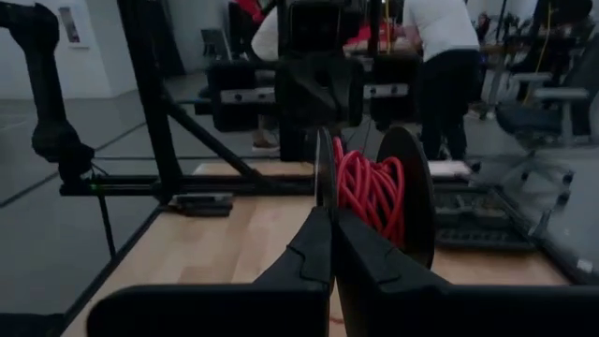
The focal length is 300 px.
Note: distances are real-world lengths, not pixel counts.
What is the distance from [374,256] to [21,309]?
195.6 centimetres

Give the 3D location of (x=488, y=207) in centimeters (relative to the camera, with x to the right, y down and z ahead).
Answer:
(37.5, 7.5, 60.8)

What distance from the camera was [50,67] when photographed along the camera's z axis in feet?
2.090

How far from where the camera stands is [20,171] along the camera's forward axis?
2664 mm

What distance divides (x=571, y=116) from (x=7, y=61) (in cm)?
634.5

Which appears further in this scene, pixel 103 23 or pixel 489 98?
pixel 103 23

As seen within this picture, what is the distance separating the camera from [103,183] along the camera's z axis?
743mm

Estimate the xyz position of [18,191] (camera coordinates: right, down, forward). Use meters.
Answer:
(-2.228, 0.166, 2.356)

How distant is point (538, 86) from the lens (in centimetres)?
235.2

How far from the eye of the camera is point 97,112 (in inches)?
173.11

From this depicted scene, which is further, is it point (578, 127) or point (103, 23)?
point (103, 23)

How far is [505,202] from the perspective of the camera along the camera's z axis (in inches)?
24.60

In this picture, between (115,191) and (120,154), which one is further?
(120,154)

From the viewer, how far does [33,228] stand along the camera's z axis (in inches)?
75.96

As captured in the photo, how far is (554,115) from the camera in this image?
2158mm

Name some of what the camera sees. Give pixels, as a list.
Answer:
- person (440, 56)

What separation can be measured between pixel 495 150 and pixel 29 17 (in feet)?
10.732

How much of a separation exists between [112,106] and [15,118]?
3.818 ft
